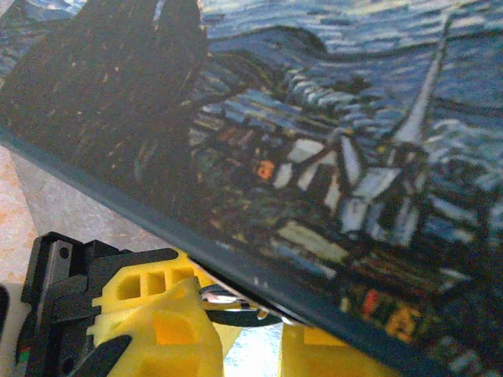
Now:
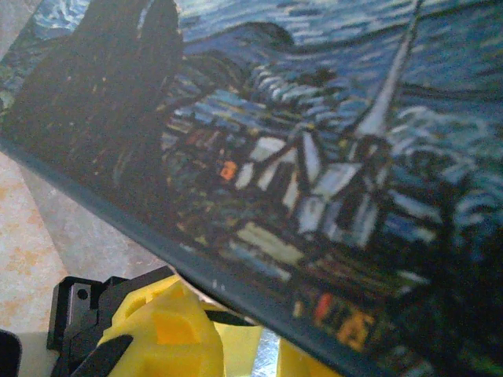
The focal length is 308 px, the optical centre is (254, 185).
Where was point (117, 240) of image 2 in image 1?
[101, 209]
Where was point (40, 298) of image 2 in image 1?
[4, 259]
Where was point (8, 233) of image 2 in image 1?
out of view
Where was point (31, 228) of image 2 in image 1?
[3, 185]
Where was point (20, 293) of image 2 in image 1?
out of view
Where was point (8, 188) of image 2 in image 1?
out of view
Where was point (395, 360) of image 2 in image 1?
on the gripper
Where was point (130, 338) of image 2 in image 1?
on the gripper
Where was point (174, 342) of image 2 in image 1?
on the gripper
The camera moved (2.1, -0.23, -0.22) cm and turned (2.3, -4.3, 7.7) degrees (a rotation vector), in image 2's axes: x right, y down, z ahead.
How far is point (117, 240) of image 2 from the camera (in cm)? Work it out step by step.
Match in image 1: (101, 209)
Lens distortion: small
Without the rotation = (101, 209) rotated by (-2.3, 4.3, -7.7) degrees = (133, 239)
Parallax in x = 133 - 117 = 16 px
Pixels from centre = 133 - 254 = -121 px
Depth = (focal length * move right - pixels from centre * move ahead) / parallax = (308 * 2.1 - (-121) * (-0.22)) / 16 = (646.8 - 26.62) / 16 = 620.18 / 16 = 38.8 cm
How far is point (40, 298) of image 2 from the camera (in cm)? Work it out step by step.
Match in image 1: (4, 259)
Lens distortion: small
Without the rotation = (4, 259) rotated by (-2.3, 4.3, -7.7) degrees = (50, 298)
Parallax in x = 50 - 40 = 10 px
Pixels from centre = 50 - 254 = -204 px
Depth = (focal length * move right - pixels from centre * move ahead) / parallax = (308 * 2.1 - (-204) * (-0.22)) / 10 = (646.8 - 44.88) / 10 = 601.92 / 10 = 60.2 cm
